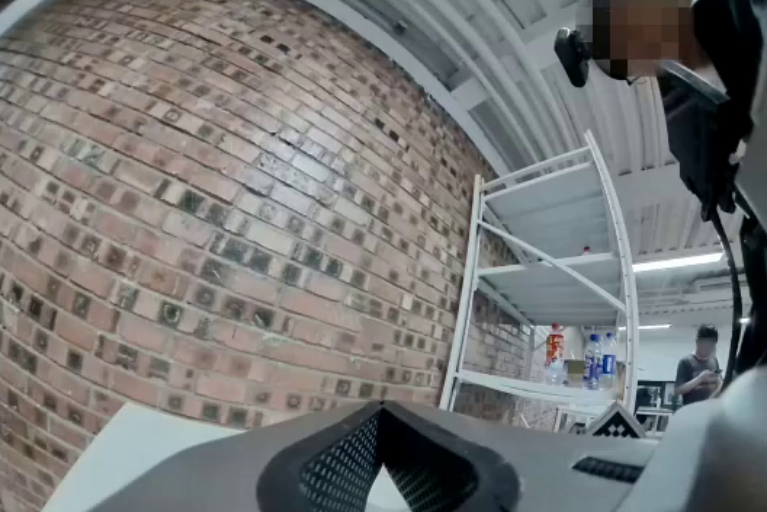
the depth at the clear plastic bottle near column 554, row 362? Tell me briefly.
The clear plastic bottle near column 554, row 362 sits 23.5 inches from the camera.

